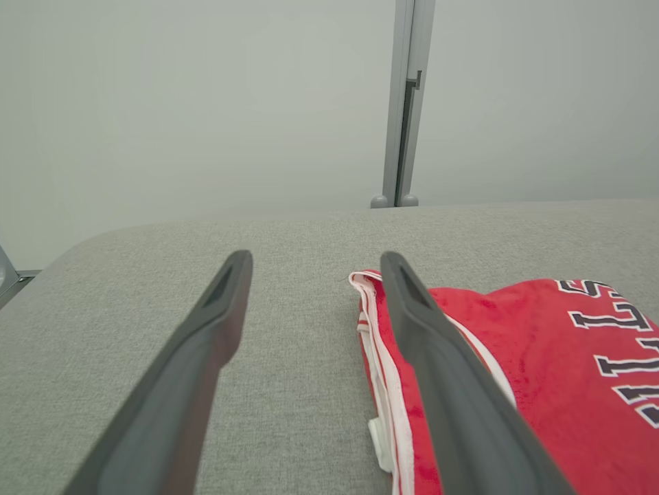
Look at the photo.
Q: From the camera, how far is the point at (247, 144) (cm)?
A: 70.5 centimeters
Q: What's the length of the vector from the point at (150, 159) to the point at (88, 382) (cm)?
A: 58.9 centimeters
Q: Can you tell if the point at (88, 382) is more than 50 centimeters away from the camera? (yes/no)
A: no
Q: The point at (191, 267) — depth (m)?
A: 0.359 meters
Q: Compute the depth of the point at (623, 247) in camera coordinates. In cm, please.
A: 35.8 centimeters
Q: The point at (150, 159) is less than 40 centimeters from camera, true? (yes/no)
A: no
